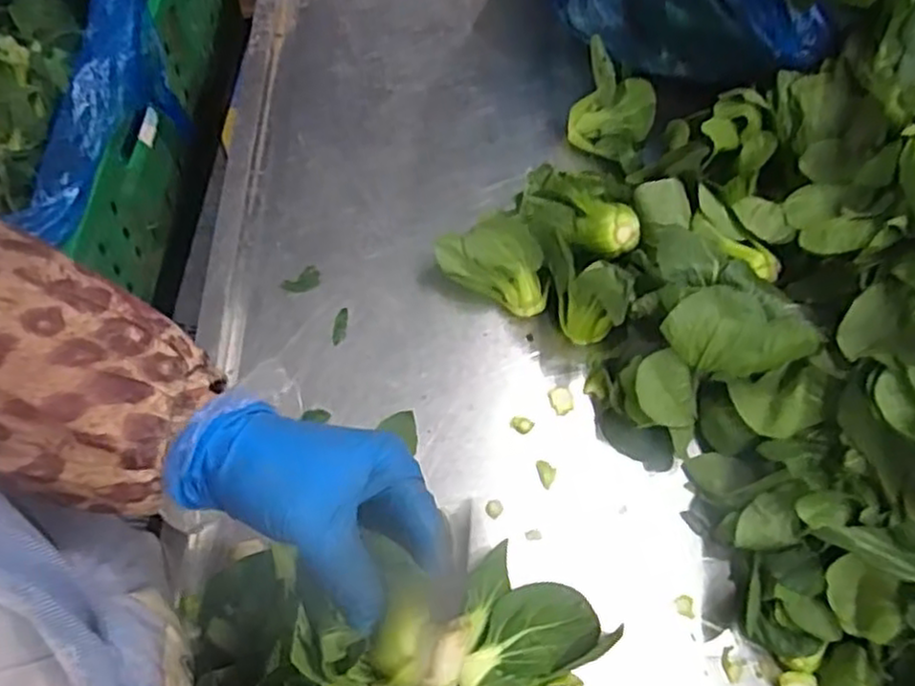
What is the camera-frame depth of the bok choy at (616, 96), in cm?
59.9
